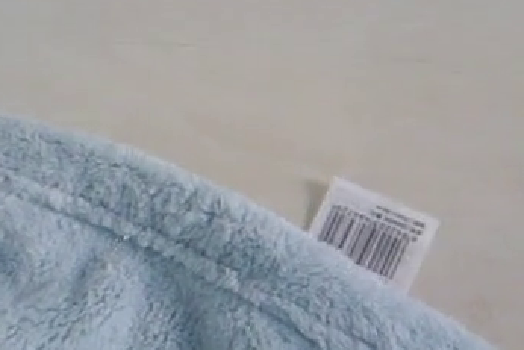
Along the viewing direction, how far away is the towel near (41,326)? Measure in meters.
0.199 meters

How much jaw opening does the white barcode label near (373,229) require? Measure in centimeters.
1.9 centimeters

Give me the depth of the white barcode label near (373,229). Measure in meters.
0.199 meters

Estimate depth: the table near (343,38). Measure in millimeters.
215 millimeters

